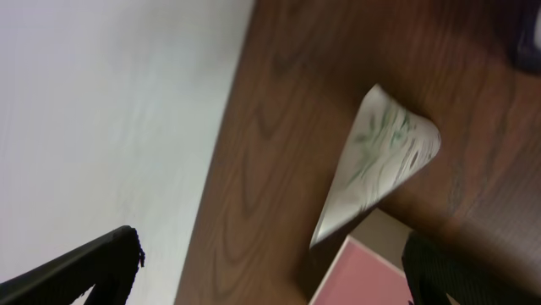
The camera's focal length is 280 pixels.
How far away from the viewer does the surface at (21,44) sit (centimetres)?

22.4 centimetres

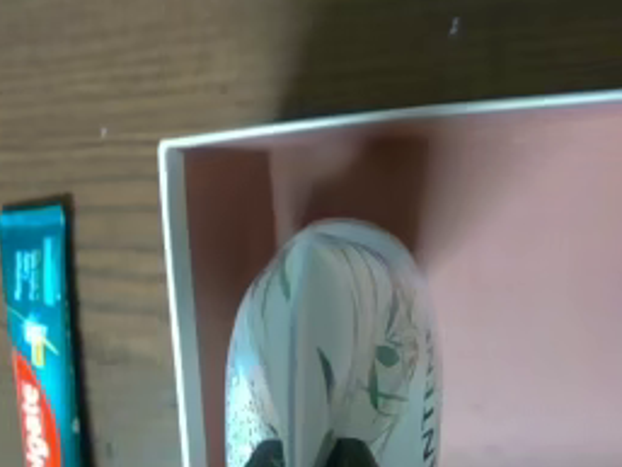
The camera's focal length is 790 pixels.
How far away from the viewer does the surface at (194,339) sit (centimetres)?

21.4 centimetres

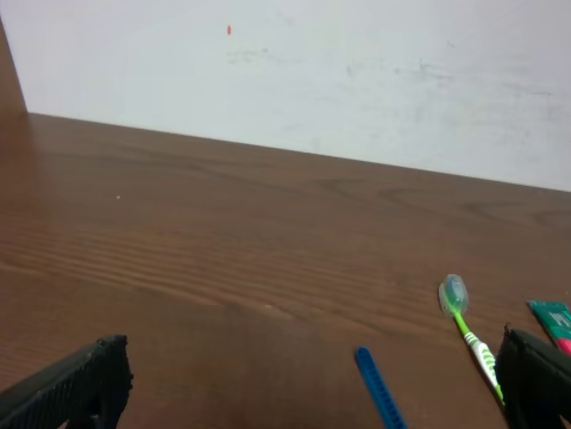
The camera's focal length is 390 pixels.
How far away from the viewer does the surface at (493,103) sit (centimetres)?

53.3 centimetres

